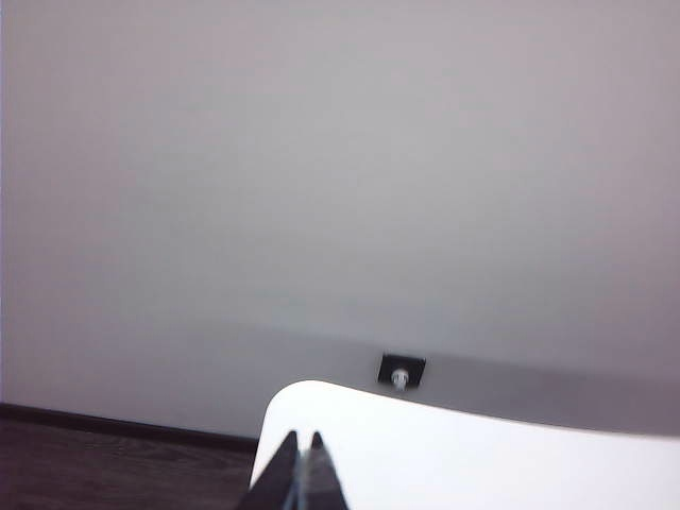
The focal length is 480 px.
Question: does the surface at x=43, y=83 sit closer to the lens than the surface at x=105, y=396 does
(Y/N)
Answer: Y

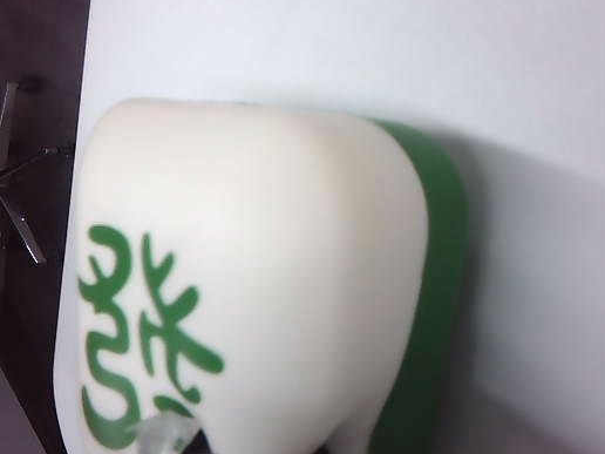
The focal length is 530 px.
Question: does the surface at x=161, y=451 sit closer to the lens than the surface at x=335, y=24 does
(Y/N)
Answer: Y

